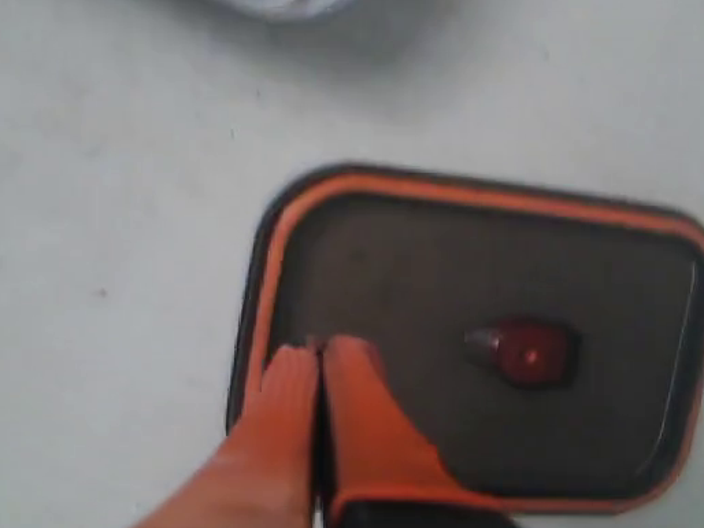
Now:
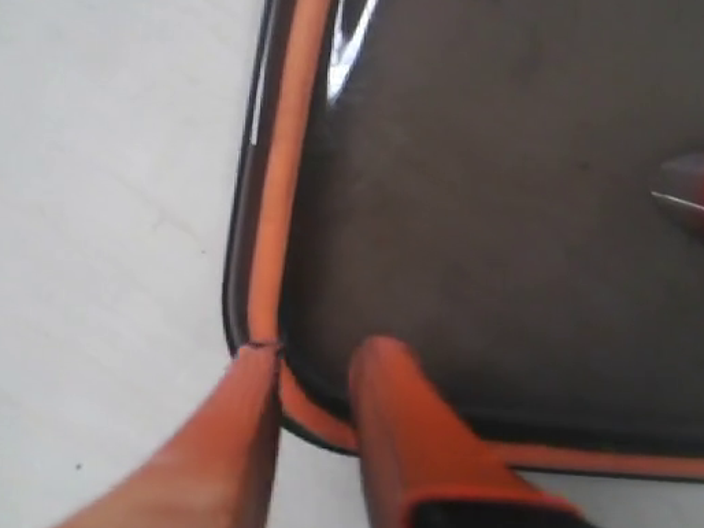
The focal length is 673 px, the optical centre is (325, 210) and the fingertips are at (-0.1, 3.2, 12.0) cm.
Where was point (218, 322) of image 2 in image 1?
[218, 415]
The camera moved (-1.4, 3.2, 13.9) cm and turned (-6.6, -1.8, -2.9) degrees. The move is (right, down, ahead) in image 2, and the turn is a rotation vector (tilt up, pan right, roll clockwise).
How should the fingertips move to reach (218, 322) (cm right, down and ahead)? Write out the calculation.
Same point in image 1: (218, 415)
Lens distortion: too large to triangulate
Estimated depth ≈ 15.5 cm
Right of the camera = (x - centre x) · depth / focal length = (218 - 325) · 15.5 / 673 = -2.5 cm
Down from the camera = (y - centre y) · depth / focal length = (322 - 210) · 15.5 / 673 = 2.6 cm
From the fingertips = (right, down, depth) - fingertips = (-2.5, 2.6, 15.5) - (-0.1, 3.2, 12.0) = (-2.4, -0.6, 3.5) cm
Between the fingers? no
